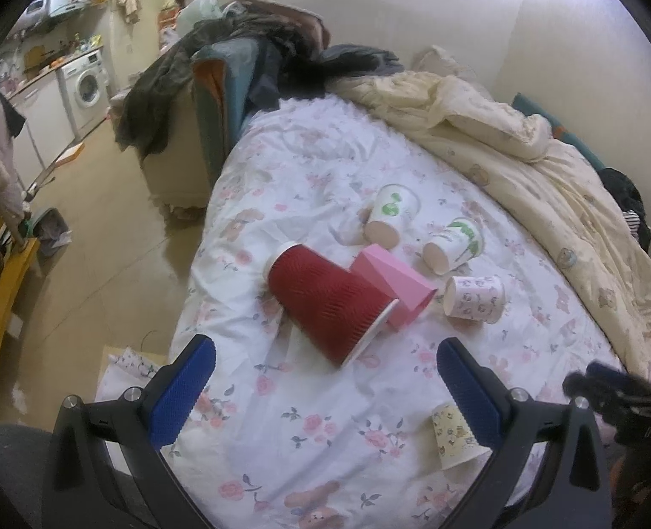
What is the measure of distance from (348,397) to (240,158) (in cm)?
43.1

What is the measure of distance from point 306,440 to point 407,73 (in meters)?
1.131

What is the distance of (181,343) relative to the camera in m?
0.238

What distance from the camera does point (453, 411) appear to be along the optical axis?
22.0 cm

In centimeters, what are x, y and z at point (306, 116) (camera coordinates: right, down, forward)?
(-4.8, -36.4, 57.3)

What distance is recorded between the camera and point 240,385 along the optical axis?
21.2cm

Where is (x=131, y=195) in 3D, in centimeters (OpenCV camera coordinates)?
(-98.0, -34.7, 102.6)

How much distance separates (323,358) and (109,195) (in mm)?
1455

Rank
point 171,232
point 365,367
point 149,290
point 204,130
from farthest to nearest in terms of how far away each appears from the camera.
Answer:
point 171,232, point 149,290, point 204,130, point 365,367

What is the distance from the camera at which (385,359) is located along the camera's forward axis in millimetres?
278

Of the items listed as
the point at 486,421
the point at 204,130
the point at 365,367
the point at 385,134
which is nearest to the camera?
the point at 486,421

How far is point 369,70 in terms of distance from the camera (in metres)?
0.767

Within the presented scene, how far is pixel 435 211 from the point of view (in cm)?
46.1

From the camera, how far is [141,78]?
0.468 meters

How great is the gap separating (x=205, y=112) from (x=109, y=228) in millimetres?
917

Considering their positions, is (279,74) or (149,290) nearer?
(279,74)

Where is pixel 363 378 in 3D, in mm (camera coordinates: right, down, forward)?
(40, 122, 260)

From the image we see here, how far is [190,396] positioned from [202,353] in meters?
0.020

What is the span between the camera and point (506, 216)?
47.5cm

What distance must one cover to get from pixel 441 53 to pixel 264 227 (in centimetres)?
161.8

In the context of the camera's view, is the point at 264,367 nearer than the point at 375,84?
Yes

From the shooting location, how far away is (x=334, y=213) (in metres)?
0.388

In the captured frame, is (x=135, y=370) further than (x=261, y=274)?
Yes
